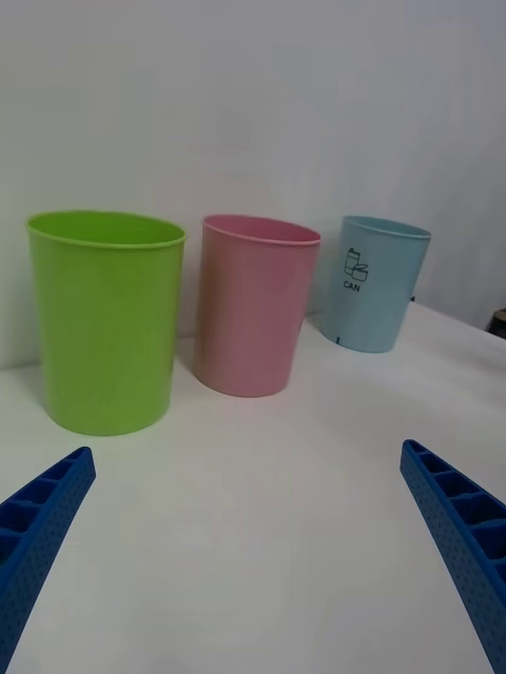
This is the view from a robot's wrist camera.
Input: How much is the width of the pink bin at (250, 312) (mm)? Number only.
Output: 137
Input: How much is the width of the lime green bin at (103, 328) (mm)? Number only.
Output: 134
Input: So how long's the pink bin at (250, 312) (mm)? Number only.
Output: 257
Input: If I drew a straight line from the pink bin at (250, 312) to the light blue bin at (369, 285), how long would it be (mm)? Number only.
Output: 258
Input: Check the length of the lime green bin at (103, 328). Use mm. Number only.
Output: 255
Input: depth of the lime green bin at (103, 328)
Use mm. Number only.
Output: 391
